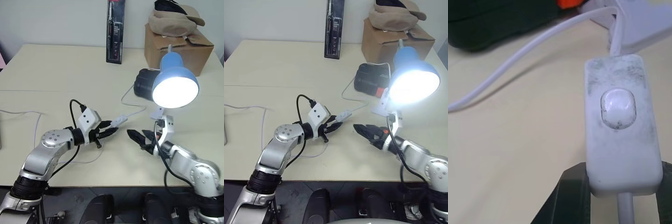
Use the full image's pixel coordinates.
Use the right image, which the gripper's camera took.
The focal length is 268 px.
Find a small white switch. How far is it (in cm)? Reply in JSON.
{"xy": [620, 125], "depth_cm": 8.6}
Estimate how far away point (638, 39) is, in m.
0.223
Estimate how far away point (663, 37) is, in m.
0.241
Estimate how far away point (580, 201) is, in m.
0.071
